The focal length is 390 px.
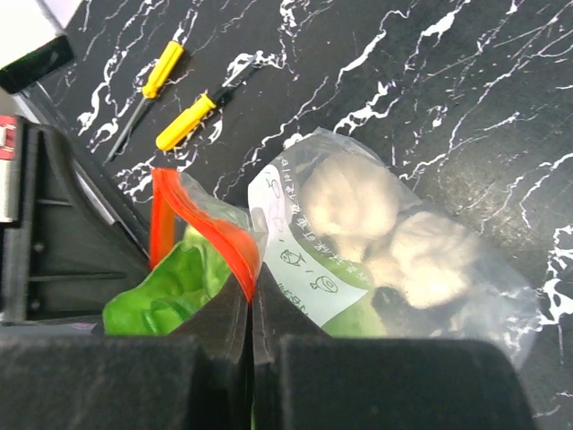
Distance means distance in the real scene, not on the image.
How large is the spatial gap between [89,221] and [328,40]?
290mm

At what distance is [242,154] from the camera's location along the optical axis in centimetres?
40.7

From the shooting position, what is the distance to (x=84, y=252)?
19.7 cm

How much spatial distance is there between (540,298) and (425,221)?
10.4 cm

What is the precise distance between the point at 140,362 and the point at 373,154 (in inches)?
13.81

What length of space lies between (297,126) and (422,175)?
126 millimetres

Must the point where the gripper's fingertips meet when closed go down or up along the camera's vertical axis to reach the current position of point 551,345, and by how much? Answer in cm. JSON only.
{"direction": "down", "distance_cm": 8.1}

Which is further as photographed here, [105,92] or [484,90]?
[105,92]

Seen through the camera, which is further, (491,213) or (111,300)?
(491,213)

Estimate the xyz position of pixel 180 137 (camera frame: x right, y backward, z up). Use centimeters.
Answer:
(-11.8, -42.5, 8.6)

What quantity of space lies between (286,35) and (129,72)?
0.201 metres

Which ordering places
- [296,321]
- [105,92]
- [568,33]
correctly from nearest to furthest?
[296,321]
[568,33]
[105,92]

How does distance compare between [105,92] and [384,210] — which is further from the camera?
[105,92]

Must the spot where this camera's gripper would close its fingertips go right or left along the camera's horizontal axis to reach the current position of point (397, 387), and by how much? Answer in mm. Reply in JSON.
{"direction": "right", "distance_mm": 23}

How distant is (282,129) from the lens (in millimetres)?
393

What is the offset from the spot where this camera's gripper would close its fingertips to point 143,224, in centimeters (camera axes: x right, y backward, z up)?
(-15.6, -30.0, 0.9)

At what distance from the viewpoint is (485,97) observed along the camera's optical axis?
1.102 ft

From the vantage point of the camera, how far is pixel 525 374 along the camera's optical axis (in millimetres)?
322

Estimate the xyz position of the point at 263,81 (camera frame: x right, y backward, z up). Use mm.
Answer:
(-24, -401, 137)

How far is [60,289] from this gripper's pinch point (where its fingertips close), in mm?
115

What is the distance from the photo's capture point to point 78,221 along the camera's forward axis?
0.639 feet

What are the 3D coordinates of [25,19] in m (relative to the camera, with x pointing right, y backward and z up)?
(-0.123, -0.172, 0.092)

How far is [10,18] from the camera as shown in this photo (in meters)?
0.169

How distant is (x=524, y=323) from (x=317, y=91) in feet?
0.882

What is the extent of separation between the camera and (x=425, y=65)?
1.154ft

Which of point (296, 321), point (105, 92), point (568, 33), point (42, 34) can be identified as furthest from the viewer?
point (105, 92)

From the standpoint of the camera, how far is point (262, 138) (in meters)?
0.400
